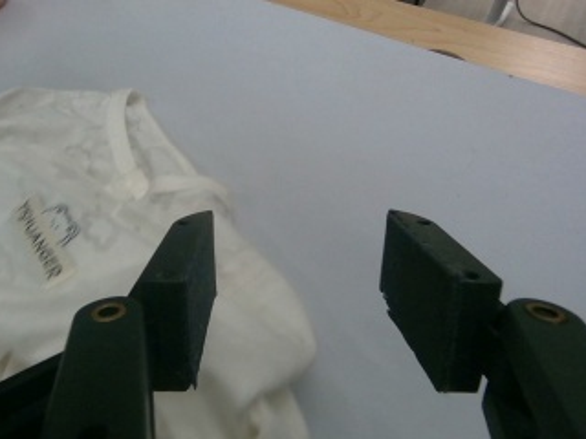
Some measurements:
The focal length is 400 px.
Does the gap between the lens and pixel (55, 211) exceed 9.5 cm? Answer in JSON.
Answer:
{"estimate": true}
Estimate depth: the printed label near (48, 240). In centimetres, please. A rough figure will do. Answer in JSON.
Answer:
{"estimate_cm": 19}
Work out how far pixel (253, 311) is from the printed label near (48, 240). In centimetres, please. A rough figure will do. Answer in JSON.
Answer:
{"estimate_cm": 11}
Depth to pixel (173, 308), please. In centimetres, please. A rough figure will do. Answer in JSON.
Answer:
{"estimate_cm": 7}
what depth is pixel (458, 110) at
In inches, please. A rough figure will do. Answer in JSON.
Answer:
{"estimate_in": 11}
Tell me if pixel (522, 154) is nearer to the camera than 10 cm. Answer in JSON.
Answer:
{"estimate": false}
